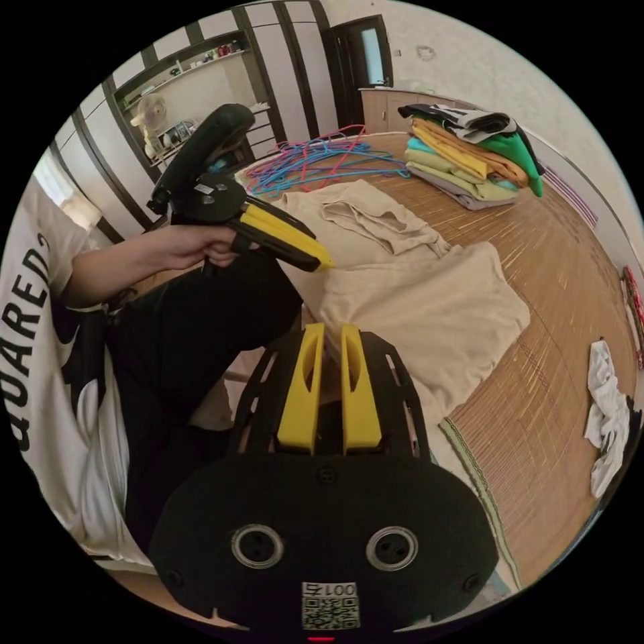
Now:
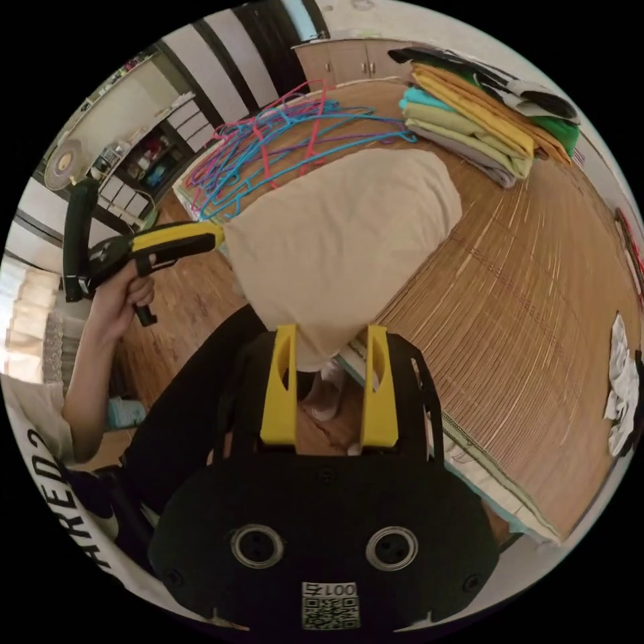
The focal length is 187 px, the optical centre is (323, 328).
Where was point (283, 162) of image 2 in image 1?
[314, 176]
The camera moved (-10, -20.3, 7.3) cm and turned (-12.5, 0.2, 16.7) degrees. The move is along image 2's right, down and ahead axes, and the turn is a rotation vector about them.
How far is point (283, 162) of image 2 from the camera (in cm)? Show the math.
Match in image 1: (314, 176)
Lens distortion: too large to triangulate
Estimated depth ≈ 31.1 cm
